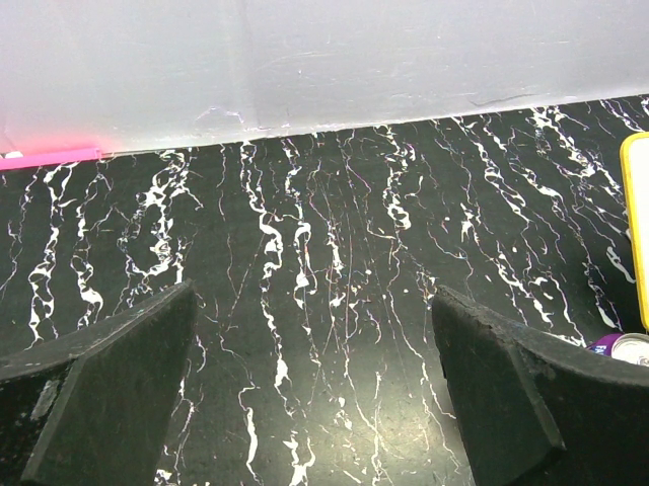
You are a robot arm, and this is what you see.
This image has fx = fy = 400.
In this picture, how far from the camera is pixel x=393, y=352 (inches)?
approx. 17 in
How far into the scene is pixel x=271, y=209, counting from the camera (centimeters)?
approx. 53 cm
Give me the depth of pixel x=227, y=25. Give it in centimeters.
approx. 49 cm
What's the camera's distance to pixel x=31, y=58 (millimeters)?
approx. 483 mm
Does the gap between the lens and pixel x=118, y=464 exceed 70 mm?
yes
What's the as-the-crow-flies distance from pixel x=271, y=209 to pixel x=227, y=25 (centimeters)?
approx. 23 cm
